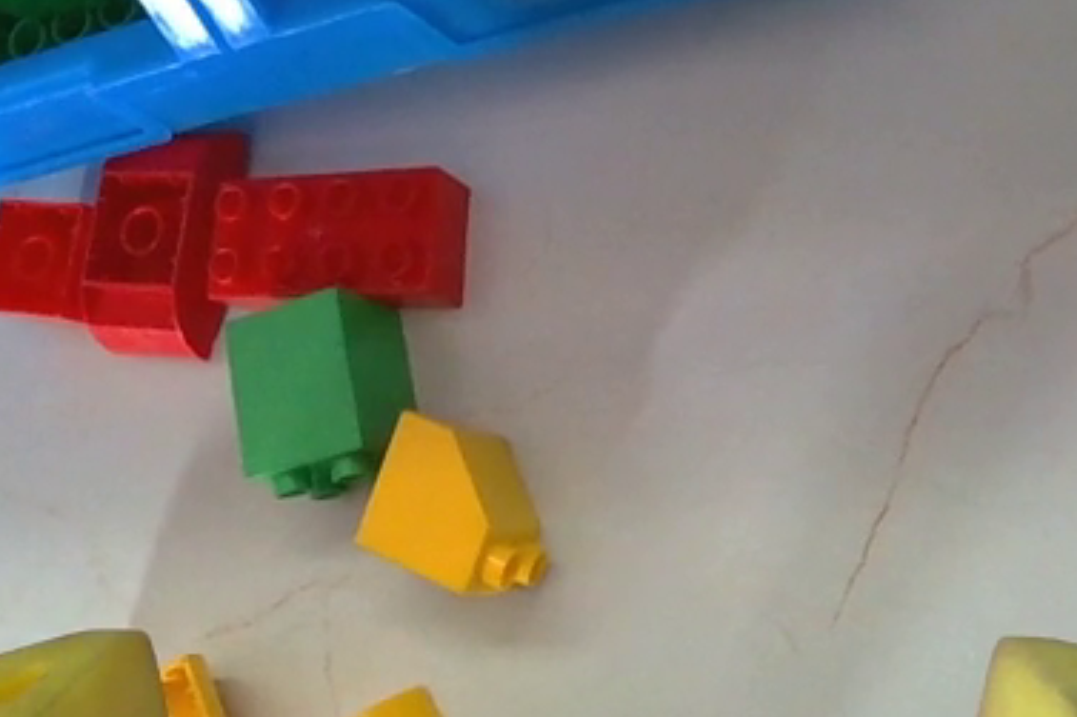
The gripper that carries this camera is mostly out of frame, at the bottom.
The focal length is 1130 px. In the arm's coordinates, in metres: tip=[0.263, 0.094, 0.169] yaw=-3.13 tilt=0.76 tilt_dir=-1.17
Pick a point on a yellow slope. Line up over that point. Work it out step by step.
Yellow slope: at (447, 504)
Going straight down, the gripper lands at: (818, 607)
Gap right in the picture ≈ -0.073 m
Gap up in the picture ≈ 0.021 m
Picture right, in the arm's axes = (cos(yaw), sin(yaw)) = (cos(-3.13), sin(-3.13)) = (-1.000, -0.012)
Picture up, in the arm's axes = (-sin(yaw), cos(yaw)) = (0.012, -1.000)
Move = gap right × picture right + gap up × picture up = -0.073 × (-1.000, -0.012) + 0.021 × (0.012, -1.000) = (0.073, -0.020) m
New position = tip + move = (0.263, 0.094) + (0.073, -0.020) = (0.336, 0.074) m
Length of the move = √(0.073² + (-0.020)²) = 0.076 m
Lined up to begin with (within 0.02 m)? 0.076 ≥ 0.02, so no
